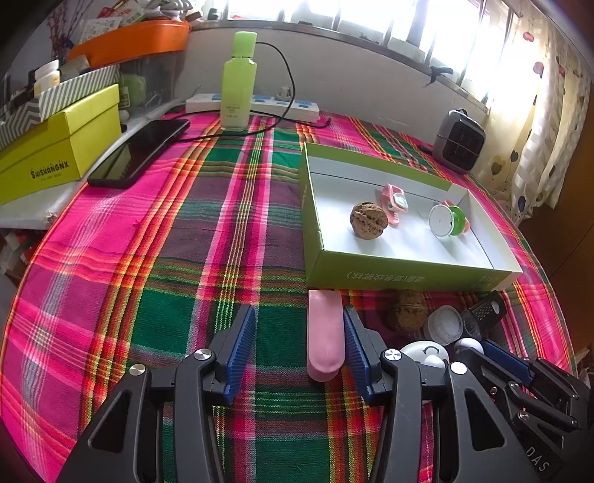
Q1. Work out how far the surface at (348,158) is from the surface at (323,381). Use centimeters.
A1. That's roughly 21.0 centimeters.

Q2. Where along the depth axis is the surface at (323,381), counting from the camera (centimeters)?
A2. Depth: 10.6 centimeters.

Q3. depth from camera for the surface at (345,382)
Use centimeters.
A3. I'd say 11.1 centimeters.

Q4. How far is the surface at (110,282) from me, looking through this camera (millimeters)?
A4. Estimated at 118 millimeters.

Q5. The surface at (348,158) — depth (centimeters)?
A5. Maybe 22.6 centimeters.

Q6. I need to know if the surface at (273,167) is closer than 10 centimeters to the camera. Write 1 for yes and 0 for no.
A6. 0

